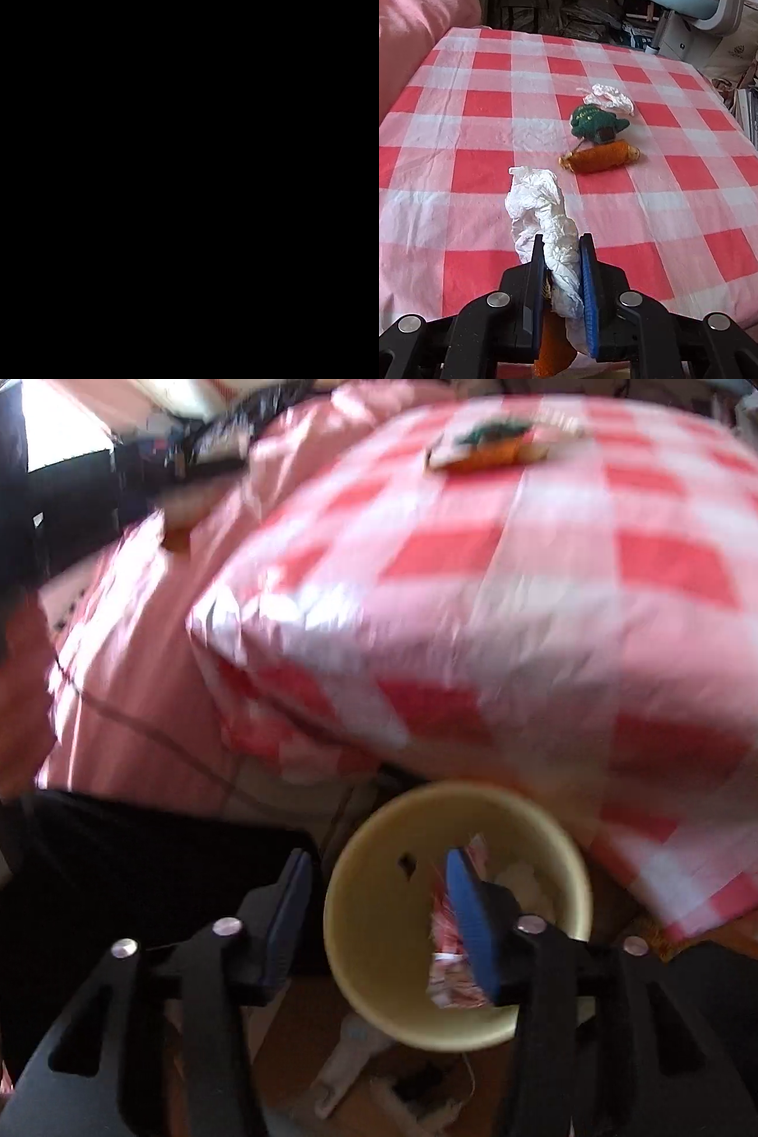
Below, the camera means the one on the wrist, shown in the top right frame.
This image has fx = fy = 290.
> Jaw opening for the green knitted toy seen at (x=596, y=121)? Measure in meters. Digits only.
0.054
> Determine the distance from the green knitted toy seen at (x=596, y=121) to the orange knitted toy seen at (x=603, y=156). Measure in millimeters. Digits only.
39
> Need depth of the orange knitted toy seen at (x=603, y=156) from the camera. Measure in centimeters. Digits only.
27.6
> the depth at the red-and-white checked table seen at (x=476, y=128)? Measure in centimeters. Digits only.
29.0
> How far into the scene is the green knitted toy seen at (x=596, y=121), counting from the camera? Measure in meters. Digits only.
0.288
